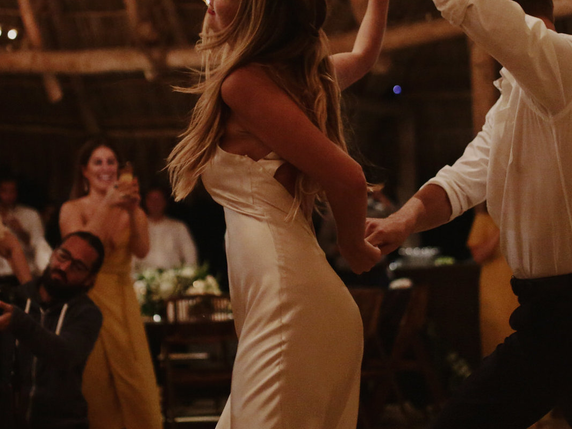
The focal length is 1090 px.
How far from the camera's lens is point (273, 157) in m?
2.07

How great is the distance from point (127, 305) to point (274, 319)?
2580 millimetres

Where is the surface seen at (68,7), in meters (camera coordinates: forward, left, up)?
(10.61, 2.14, 2.03)

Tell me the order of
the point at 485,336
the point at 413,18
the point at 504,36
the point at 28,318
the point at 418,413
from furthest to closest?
the point at 413,18, the point at 418,413, the point at 485,336, the point at 28,318, the point at 504,36

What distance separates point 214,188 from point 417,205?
693mm

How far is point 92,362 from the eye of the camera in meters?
4.43

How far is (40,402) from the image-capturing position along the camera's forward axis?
3727mm

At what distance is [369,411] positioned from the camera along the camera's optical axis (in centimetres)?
630

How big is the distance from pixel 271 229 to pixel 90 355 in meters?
2.32

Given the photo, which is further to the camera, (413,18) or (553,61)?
(413,18)

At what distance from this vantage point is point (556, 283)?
258 centimetres

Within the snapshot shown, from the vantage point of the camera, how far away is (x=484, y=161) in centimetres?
280

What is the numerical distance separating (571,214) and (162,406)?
5348 mm

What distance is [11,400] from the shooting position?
379cm

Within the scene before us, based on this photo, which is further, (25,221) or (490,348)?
(25,221)

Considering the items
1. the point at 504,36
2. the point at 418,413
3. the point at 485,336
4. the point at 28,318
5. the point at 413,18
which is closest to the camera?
the point at 504,36

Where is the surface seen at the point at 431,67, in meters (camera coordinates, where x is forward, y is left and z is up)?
(13.23, -1.76, 1.78)

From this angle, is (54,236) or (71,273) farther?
(54,236)

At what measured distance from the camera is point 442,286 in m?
8.28

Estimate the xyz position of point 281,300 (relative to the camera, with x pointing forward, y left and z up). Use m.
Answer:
(2.01, 0.01, -0.16)

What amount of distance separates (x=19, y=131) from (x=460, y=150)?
5194mm

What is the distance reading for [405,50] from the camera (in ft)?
40.0

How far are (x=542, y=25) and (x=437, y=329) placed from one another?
587cm
